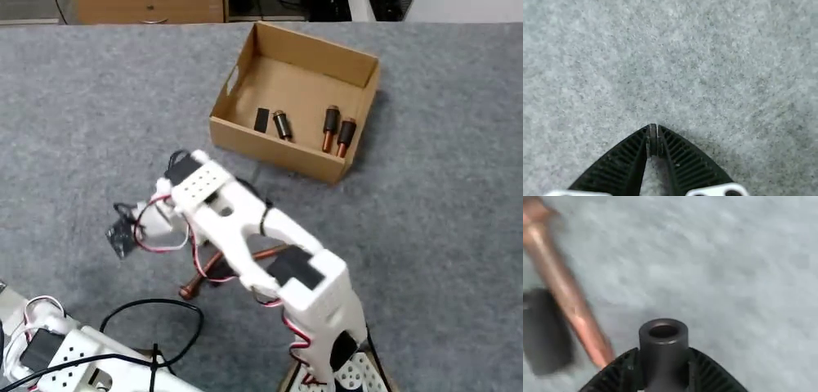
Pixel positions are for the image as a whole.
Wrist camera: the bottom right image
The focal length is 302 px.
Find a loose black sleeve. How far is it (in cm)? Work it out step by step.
Pixel: (538, 333)
Edges: (523, 292), (560, 371)
Span in pixels = sqrt((560 - 523)^2 + (371 - 292)^2) = 87 px
Real span ≈ 3.7 cm
Depth = focal length * real span / span in pixels = 302 * 3.7 / 87 = 12.8 cm
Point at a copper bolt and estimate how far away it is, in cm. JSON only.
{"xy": [556, 278], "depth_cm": 11.7}
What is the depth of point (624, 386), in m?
0.106
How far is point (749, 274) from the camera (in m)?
0.132
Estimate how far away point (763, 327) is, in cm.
14.5
